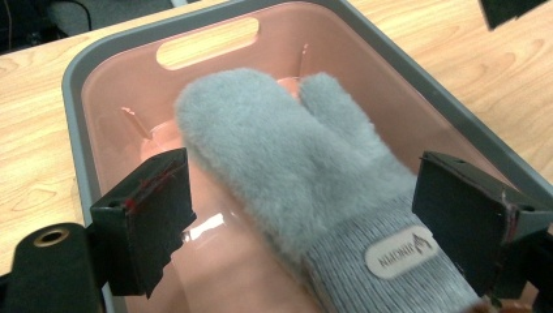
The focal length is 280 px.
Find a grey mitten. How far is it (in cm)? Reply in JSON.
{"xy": [301, 159], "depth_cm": 16.4}
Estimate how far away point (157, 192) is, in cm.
7.5
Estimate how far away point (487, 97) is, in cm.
27.7
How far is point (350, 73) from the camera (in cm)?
22.5
